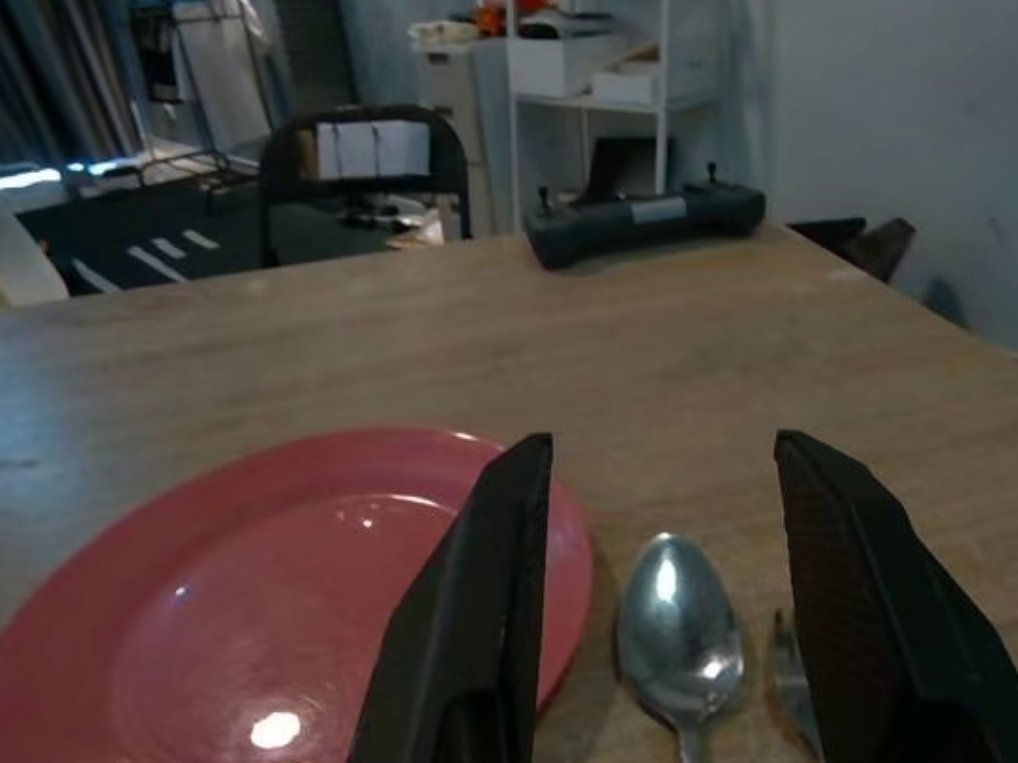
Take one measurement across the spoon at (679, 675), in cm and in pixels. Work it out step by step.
Real span ≈ 3.8 cm
Opposite edges: (635, 697), (743, 645)
Span in pixels = √((743 - 635)² + (697 - 645)²) = 120 px
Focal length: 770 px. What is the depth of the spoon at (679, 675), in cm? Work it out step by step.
Distance from the camera = focal length · real span / span in pixels = 770 · 3.8 / 120 = 24.4 cm
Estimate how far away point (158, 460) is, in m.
0.398
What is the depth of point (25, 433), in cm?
43.4
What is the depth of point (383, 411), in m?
0.427
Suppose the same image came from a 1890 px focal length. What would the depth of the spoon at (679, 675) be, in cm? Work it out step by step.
Distance from the camera = focal length · real span / span in pixels = 1890 · 3.8 / 120 = 59.9 cm
